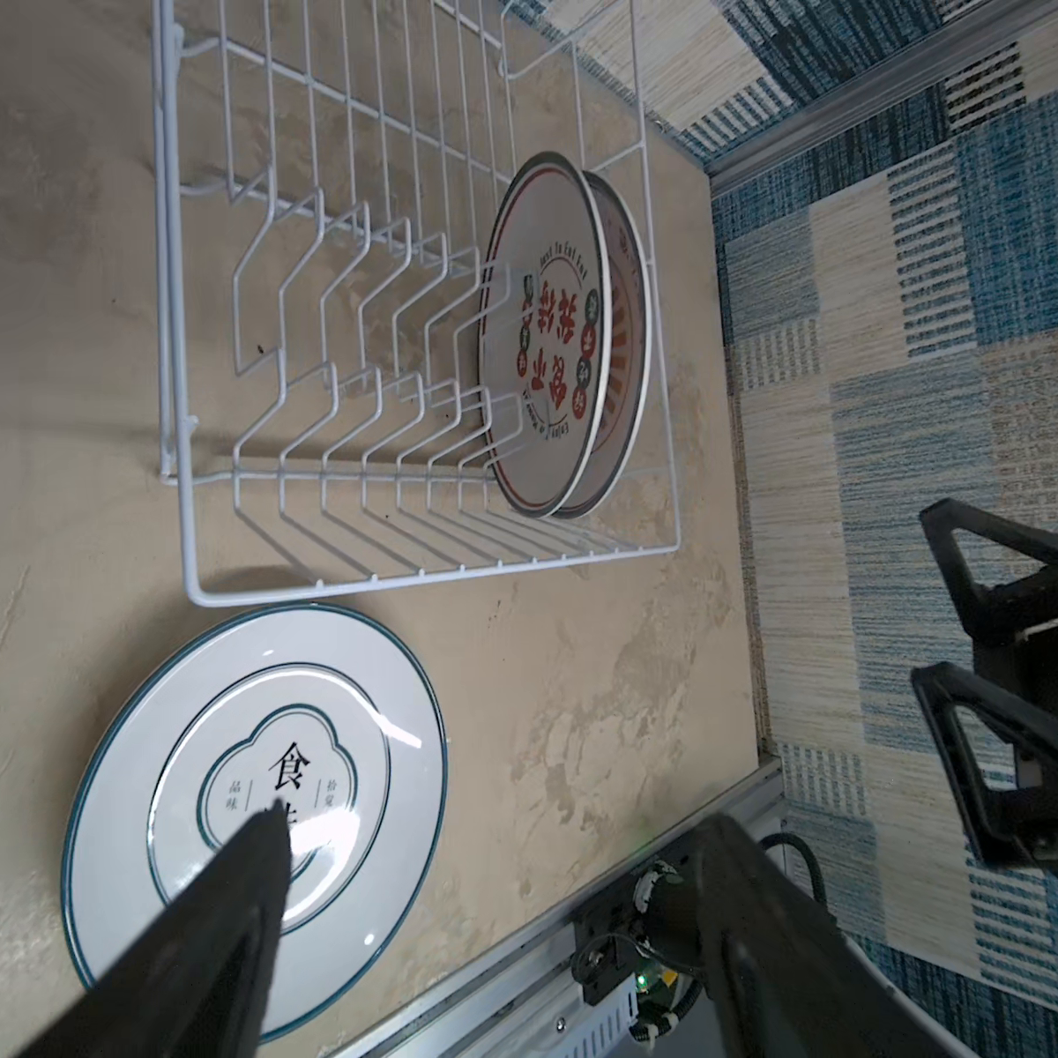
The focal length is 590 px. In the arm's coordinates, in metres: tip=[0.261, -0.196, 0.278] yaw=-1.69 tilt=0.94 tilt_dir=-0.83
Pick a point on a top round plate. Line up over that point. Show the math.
Top round plate: pixel (288, 707)
Going straight down, the gripper lands at: (133, 715)
Gap right in the image ~ 0.080 m
Gap up in the image ~ -0.005 m
Image right, in the arm's axes = (cos(yaw), sin(yaw)) = (cos(-1.69), sin(-1.69)) = (-0.119, -0.993)
Image up, in the arm's axes = (-sin(yaw), cos(yaw)) = (0.993, -0.119)
Move = gap right * image right + gap up * image up = 0.080 * (-0.119, -0.993) + (-0.005) * (0.993, -0.119) = (-0.014, -0.079) m
Goal = tip + move = (0.261, -0.196) + (-0.014, -0.079) = (0.247, -0.275) m
Distance to move = sqrt((-0.014)**2 + (-0.079)**2) = 0.080 m
Lined up already (within 0.02 m)? 0.080 >= 0.02, so no
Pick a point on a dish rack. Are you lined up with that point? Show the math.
Dish rack: pixel (335, 174)
Going straight down, the gripper lands at: (133, 715)
Gap right in the image ~ 0.089 m
Gap up in the image ~ 0.313 m
Image right, in the arm's axes = (cos(yaw), sin(yaw)) = (cos(-1.69), sin(-1.69)) = (-0.119, -0.993)
Image up, in the arm's axes = (-sin(yaw), cos(yaw)) = (0.993, -0.119)
Move = gap right * image right + gap up * image up = 0.089 * (-0.119, -0.993) + 0.313 * (0.993, -0.119) = (0.300, -0.126) m
Goal = tip + move = (0.261, -0.196) + (0.300, -0.126) = (0.561, -0.322) m
Distance to move = sqrt(0.300**2 + (-0.126)**2) = 0.325 m
Lined up (within 0.02 m)? 0.325 >= 0.02, so no
